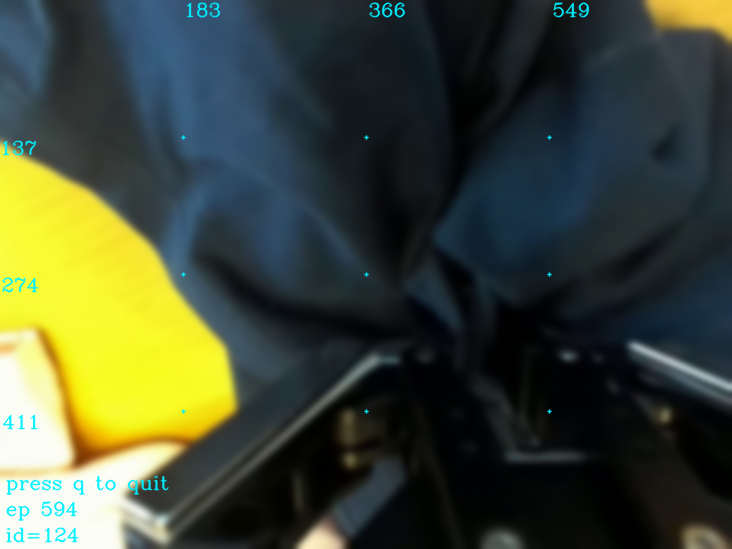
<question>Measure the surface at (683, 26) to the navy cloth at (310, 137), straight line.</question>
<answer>Measured point to point, the surface at (683, 26) and the navy cloth at (310, 137) are 9.8 centimeters apart.</answer>
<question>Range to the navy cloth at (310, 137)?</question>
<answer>The estimated depth of the navy cloth at (310, 137) from the camera is 13.3 centimeters.</answer>
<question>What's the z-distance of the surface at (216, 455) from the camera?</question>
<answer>The camera is separated from the surface at (216, 455) by 9.3 centimeters.</answer>
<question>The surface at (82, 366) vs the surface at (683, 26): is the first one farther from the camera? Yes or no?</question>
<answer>Yes.</answer>
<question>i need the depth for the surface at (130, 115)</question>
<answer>The depth of the surface at (130, 115) is 15.0 centimeters.</answer>
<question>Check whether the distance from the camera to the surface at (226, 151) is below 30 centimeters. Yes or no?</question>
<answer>Yes.</answer>
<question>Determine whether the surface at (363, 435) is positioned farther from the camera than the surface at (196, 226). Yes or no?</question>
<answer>No.</answer>
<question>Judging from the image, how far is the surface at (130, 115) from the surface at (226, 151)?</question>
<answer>In the real scene, the surface at (130, 115) and the surface at (226, 151) are separated by 3.1 centimeters, point to point.</answer>
